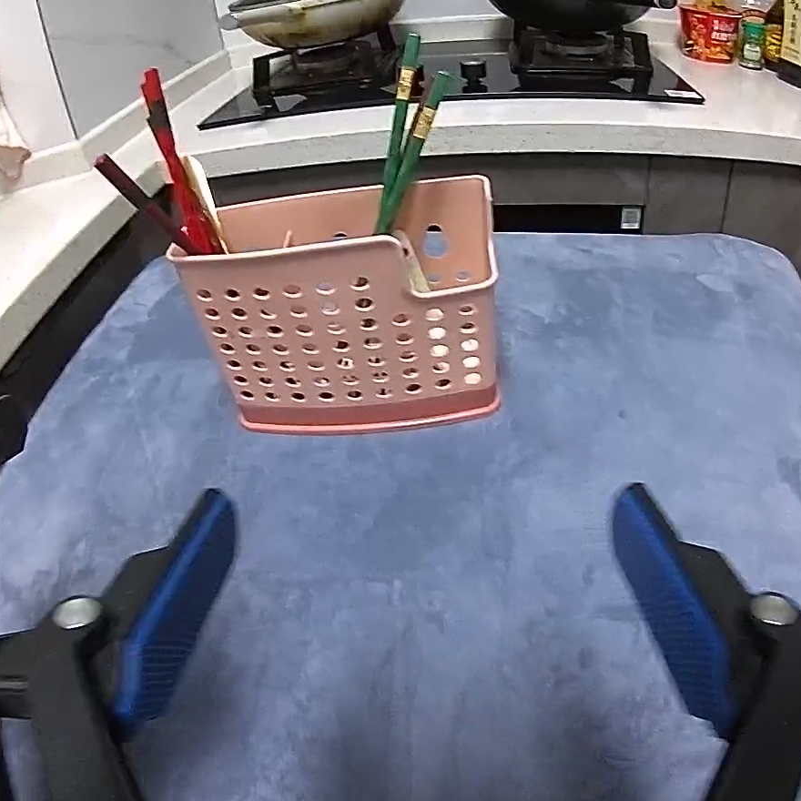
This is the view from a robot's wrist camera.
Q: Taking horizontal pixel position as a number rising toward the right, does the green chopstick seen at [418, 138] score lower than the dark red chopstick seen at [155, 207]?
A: no
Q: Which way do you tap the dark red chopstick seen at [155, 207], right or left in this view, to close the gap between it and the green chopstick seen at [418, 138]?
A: right
